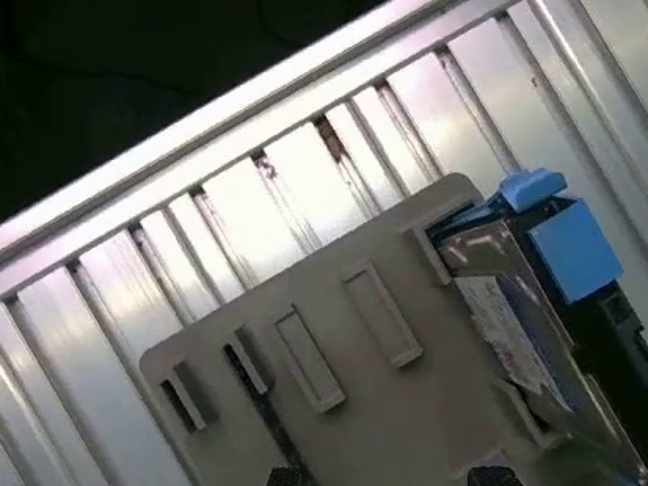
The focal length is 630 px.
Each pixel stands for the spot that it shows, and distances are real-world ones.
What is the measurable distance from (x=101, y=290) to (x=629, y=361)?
0.893 ft

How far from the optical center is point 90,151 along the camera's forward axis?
47.94 inches

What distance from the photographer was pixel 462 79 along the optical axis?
356 millimetres

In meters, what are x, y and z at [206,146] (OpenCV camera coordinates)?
(-0.067, -0.055, 0.361)

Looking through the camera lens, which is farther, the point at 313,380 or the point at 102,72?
the point at 102,72

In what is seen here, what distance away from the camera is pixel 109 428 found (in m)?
0.347

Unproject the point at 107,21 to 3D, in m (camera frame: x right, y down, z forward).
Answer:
(-0.417, -0.428, 1.219)

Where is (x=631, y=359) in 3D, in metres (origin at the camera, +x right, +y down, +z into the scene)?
(0.096, 0.036, 0.188)

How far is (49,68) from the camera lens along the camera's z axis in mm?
1222

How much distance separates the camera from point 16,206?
3.999 ft

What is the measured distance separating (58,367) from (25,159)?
3.267ft

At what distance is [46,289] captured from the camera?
0.351 m

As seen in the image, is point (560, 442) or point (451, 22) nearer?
point (560, 442)

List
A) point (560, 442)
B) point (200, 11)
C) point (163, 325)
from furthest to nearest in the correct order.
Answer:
point (200, 11) → point (163, 325) → point (560, 442)

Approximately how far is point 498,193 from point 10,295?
11.05 inches

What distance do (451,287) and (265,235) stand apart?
10.6 centimetres

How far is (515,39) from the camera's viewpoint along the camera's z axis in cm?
35.5

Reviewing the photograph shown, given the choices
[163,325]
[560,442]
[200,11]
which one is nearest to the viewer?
[560,442]

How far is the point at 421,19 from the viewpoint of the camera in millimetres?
362

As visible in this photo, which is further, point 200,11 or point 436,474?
point 200,11

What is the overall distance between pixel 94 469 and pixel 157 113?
96.6 centimetres

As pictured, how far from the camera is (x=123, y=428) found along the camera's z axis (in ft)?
1.138

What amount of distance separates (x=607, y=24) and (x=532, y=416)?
22.5 cm
